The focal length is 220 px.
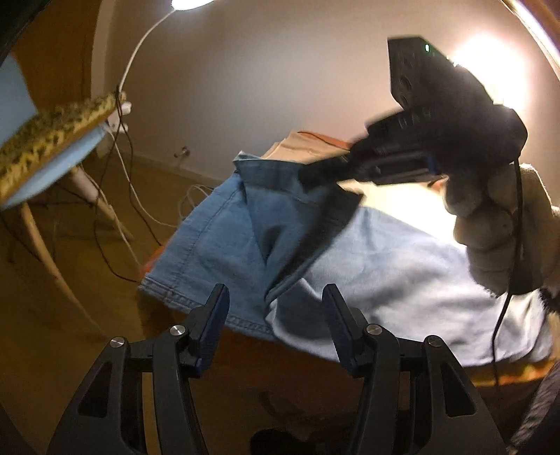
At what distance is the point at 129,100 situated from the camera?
748mm

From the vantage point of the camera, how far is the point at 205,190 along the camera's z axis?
0.87m

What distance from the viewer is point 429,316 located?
0.541 feet

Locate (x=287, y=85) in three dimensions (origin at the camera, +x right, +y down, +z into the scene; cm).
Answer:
(3.3, -45.8, 56.0)

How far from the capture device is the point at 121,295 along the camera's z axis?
47.3cm

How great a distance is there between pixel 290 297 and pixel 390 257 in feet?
0.45

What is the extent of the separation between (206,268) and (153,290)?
5.2cm

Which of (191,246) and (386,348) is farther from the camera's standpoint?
(191,246)

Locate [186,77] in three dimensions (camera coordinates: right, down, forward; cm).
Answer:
(-35.0, -60.0, 62.4)

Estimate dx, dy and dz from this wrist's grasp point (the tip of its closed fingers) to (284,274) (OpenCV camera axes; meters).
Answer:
(0.006, -0.002, 0.039)

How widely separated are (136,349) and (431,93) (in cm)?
18.6

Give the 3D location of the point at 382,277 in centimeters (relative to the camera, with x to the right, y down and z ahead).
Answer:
(10.7, 4.5, 19.7)

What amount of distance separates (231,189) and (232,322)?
0.17m

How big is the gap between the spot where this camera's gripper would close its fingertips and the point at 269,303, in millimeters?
36

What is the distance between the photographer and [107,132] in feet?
1.08

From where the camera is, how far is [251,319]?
0.497 feet

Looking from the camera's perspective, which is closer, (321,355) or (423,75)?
(423,75)

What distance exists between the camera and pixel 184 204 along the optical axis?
78.5 cm

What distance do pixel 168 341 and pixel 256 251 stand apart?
137 millimetres

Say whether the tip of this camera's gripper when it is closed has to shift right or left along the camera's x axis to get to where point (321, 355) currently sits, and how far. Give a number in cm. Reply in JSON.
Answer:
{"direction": "right", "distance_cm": 3.3}

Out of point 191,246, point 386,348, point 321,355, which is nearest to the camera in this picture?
point 386,348

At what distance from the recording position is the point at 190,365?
0.199ft

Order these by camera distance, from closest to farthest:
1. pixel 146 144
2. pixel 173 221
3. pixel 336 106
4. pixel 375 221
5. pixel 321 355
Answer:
pixel 321 355 < pixel 375 221 < pixel 336 106 < pixel 173 221 < pixel 146 144

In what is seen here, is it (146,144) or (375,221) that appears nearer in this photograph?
(375,221)

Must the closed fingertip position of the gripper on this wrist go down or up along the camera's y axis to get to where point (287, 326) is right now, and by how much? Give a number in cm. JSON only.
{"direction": "down", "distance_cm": 3.4}

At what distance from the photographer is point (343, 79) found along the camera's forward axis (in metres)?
0.49

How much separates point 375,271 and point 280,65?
0.65 meters
